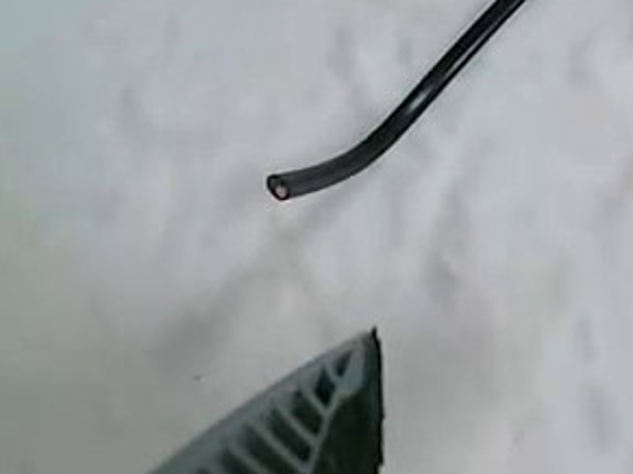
Kindly provide the distance between point (486, 464) and point (114, 238). [centimeters]
Answer: Looks like 8.8 cm.
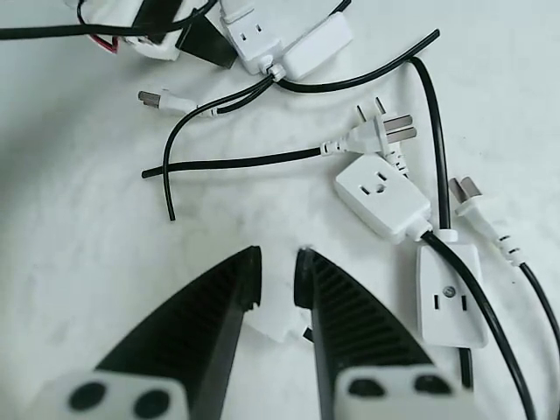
Kindly provide the distance between the thin plug at (163, 101) and the long socket at (449, 296). [centimeters]
Answer: Looks like 21.6 cm.
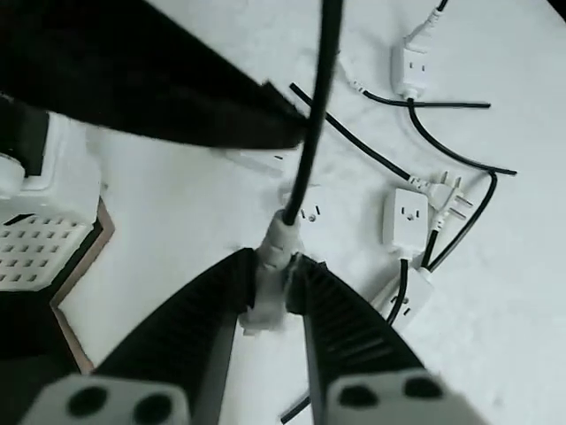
Kindly provide the distance between point (471, 96) and the plug at (270, 266). [centimeters]
Answer: Looks like 34.2 cm.
